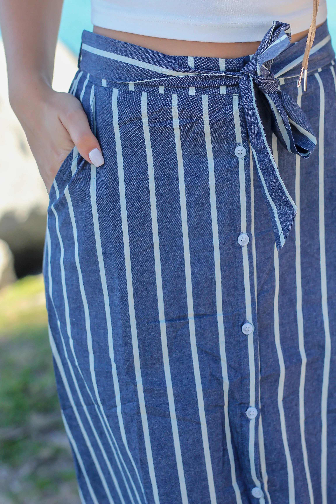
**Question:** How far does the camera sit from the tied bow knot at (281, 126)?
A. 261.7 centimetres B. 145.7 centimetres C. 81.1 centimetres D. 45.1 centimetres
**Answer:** C

